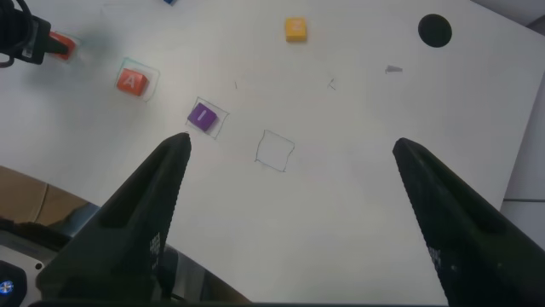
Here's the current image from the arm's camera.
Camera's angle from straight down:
9°
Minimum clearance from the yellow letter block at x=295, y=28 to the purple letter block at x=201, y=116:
6.3 inches
